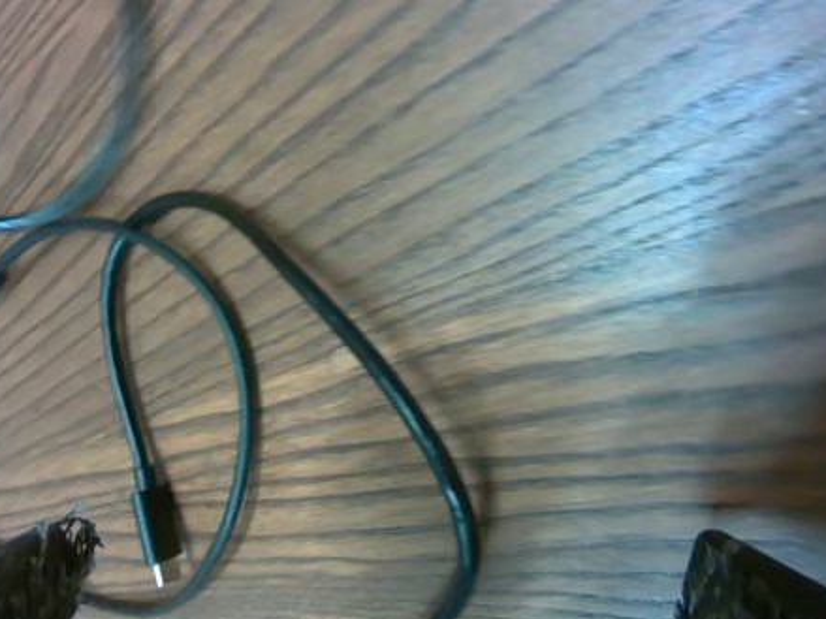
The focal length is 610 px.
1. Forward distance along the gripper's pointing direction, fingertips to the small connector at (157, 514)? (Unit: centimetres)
7.7 cm.
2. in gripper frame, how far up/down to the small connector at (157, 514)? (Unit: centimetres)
Down: 5.9 cm.
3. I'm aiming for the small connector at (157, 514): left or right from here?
Left.
